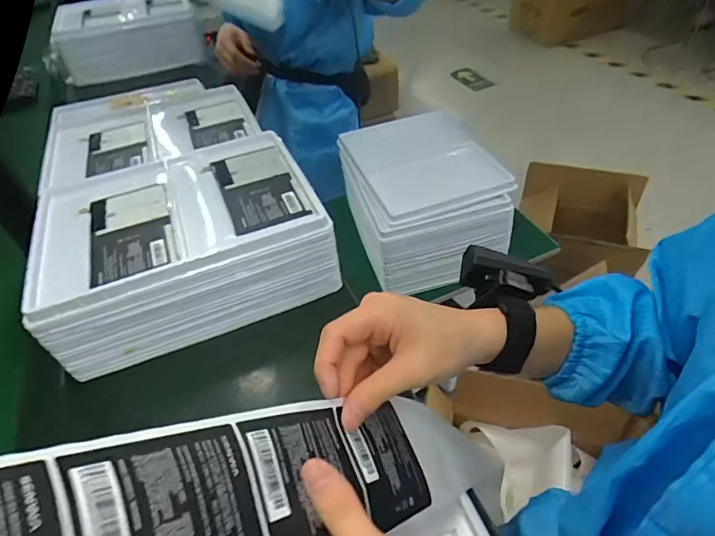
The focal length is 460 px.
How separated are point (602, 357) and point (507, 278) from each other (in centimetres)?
9.5

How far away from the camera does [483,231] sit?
80.4 centimetres

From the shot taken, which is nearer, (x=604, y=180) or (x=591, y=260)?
(x=591, y=260)

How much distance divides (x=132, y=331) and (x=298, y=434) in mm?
321

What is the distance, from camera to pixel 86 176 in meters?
0.641

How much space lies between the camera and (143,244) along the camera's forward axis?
516mm

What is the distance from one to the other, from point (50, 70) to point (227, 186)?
876mm

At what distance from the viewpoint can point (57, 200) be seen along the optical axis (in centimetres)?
59.2

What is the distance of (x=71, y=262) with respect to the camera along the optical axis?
1.628ft

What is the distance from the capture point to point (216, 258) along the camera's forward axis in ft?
1.628

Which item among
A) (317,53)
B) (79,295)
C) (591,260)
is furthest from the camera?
(591,260)

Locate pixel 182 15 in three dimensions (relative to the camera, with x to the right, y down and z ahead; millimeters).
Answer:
(-424, -611, 1108)

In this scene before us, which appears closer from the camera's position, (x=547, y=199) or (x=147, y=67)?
(x=147, y=67)

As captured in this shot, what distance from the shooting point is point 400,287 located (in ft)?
2.747

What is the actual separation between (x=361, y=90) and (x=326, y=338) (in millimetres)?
987

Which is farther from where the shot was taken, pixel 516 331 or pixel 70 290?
pixel 70 290

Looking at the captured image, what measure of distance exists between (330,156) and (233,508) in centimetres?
97.4

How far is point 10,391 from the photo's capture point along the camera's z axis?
0.498 metres

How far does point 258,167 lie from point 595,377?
18.05 inches

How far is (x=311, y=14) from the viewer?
0.903m

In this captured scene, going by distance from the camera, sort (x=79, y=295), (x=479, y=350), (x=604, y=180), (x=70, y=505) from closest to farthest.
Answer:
(x=70, y=505) → (x=479, y=350) → (x=79, y=295) → (x=604, y=180)

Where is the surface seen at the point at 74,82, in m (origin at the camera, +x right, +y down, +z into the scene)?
(-0.683, -0.449, 1.106)

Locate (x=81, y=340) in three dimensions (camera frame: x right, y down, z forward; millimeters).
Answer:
(-291, 76, 482)
